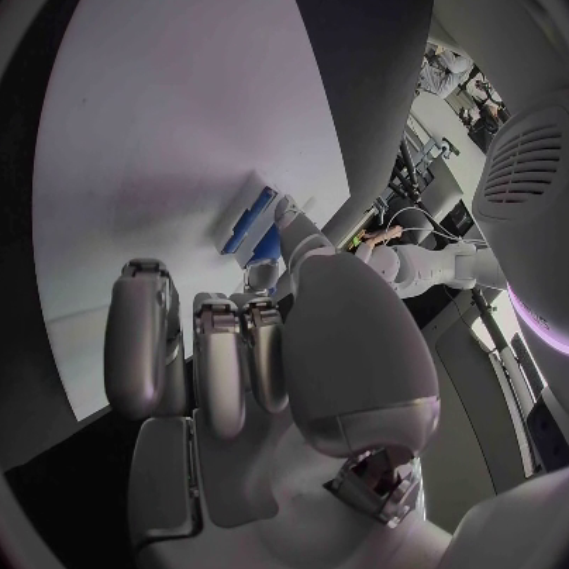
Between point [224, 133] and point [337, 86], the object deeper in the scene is point [337, 86].
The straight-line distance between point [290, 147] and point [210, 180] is 6.6 cm.
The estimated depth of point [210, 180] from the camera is 10.3 cm.
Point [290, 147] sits 13.0 cm from the camera.
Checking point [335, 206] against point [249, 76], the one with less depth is point [249, 76].
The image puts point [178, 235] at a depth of 11.4 cm.
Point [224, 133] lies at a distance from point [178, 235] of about 6.3 cm.
